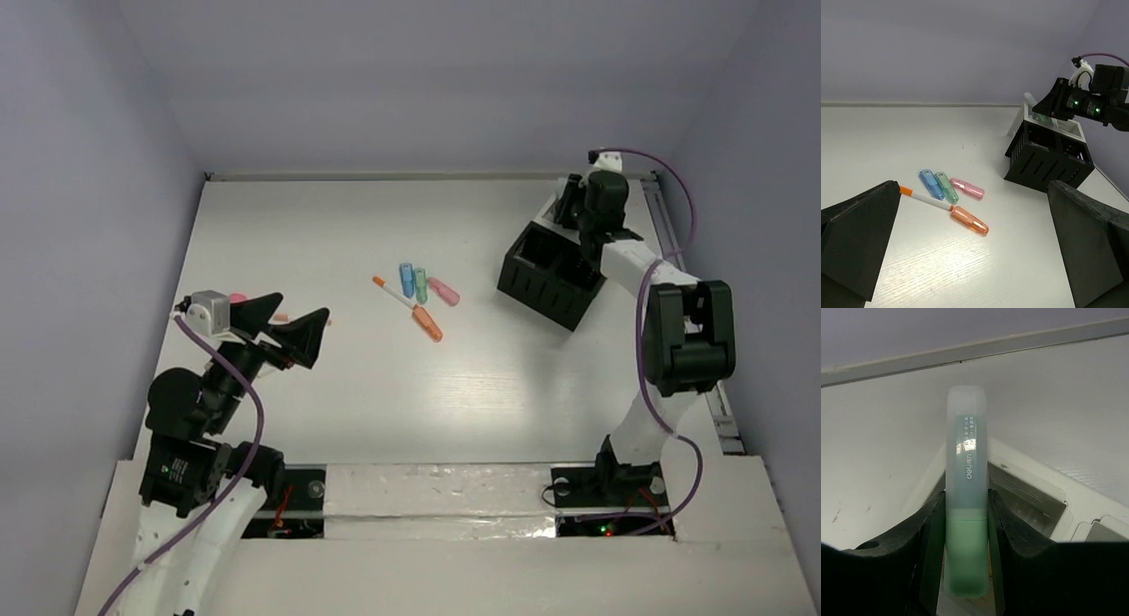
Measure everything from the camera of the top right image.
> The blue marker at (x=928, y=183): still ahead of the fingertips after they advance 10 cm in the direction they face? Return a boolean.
True
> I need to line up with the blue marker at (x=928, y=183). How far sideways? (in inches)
Left 4.4 in.
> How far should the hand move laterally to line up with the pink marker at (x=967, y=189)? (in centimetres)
Left 2.9 cm.
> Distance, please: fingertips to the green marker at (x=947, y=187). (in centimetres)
About 42.0 cm.
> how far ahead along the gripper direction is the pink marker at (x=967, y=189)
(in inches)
About 9.0 in.
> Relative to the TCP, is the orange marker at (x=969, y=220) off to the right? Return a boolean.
False
